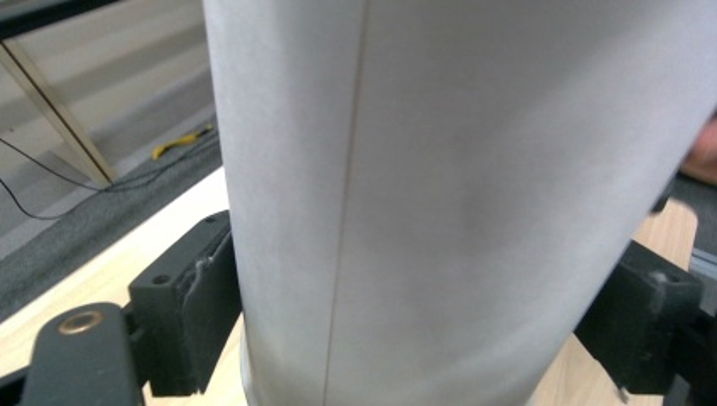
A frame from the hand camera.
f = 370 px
What's the depth to the spot at (48, 153)? Report lengths in centimetres.

132.1

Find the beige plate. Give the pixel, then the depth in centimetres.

not found

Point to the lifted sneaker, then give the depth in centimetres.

not found

Now find how far the spot at (305, 318) is from the spot at (589, 371). Report lengths in centimetres.

41.6

Give the pixel coordinates of a single white paper cup.

(440, 193)

